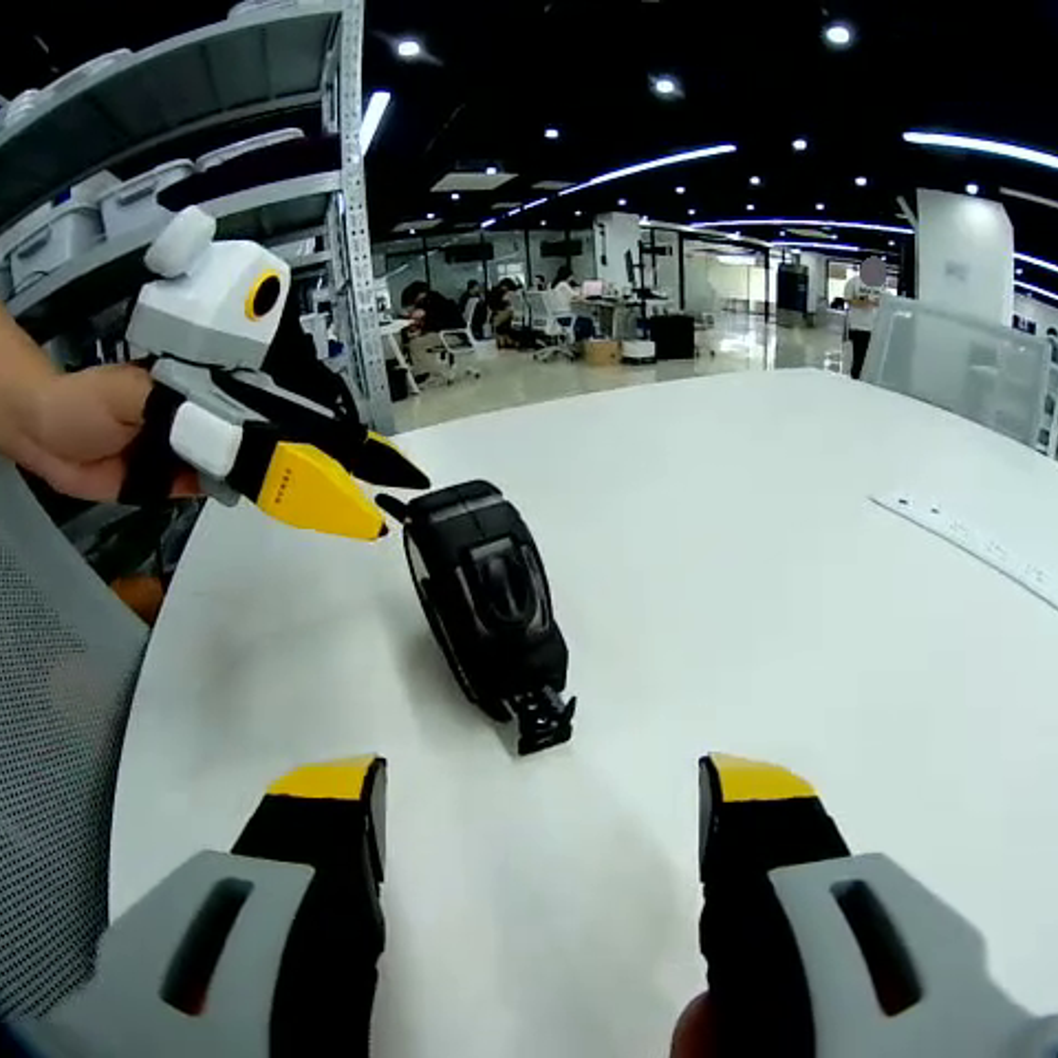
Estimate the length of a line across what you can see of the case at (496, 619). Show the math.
Actual span: about 11.4 cm
Opposite edges: (442, 487), (548, 746)
Span in the image = sqrt((548 - 442)^2 + (746 - 487)^2) = 280 px
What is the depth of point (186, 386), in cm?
14.9
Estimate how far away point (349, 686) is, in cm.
21.3
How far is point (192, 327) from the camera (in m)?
0.153
